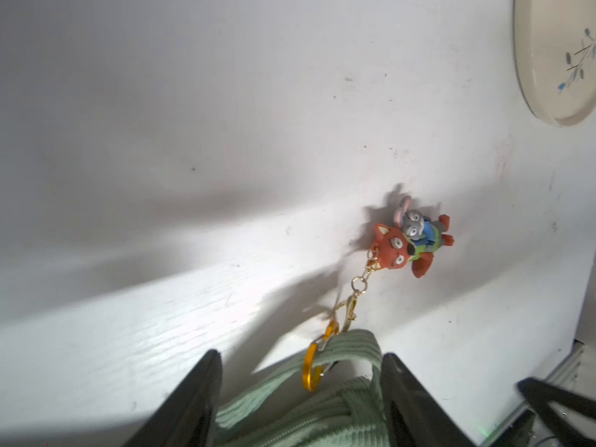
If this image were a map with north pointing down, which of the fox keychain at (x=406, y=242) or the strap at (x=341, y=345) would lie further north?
The strap.
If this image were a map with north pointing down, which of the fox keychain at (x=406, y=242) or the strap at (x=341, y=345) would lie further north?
The strap.
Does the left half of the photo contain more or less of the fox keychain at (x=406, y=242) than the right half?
Less.
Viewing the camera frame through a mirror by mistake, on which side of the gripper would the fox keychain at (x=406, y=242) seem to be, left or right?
Left.
